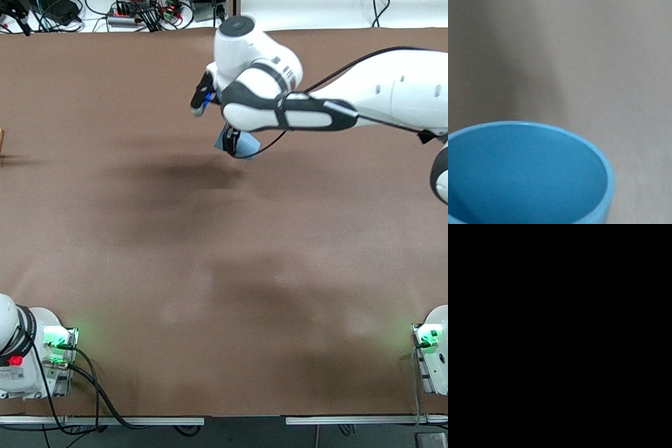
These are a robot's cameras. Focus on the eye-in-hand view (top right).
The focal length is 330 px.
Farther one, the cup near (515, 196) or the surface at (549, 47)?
the surface at (549, 47)

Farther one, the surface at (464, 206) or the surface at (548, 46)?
the surface at (548, 46)

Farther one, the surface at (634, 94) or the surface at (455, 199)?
the surface at (634, 94)

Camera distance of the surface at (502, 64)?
24.9 cm

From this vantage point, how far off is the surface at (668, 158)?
27.0 cm

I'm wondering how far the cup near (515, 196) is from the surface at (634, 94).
12.8 cm

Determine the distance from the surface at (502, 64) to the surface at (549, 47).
3.8 cm

